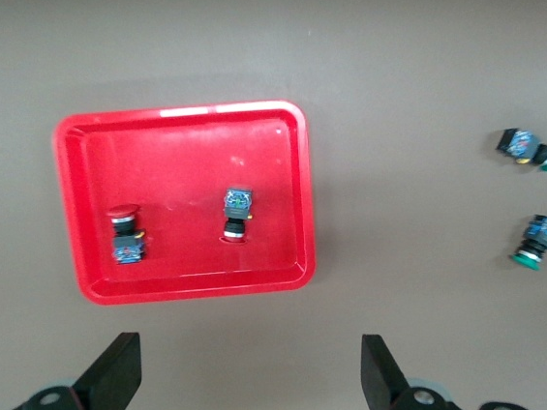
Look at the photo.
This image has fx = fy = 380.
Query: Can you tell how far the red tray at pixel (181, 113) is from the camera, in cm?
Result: 48.6
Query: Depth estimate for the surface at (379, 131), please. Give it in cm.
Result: 52.8
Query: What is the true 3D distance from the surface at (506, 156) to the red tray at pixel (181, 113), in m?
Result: 0.467
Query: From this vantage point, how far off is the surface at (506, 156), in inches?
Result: 21.3
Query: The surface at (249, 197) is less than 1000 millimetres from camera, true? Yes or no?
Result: Yes
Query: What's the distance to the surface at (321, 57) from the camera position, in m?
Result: 0.507
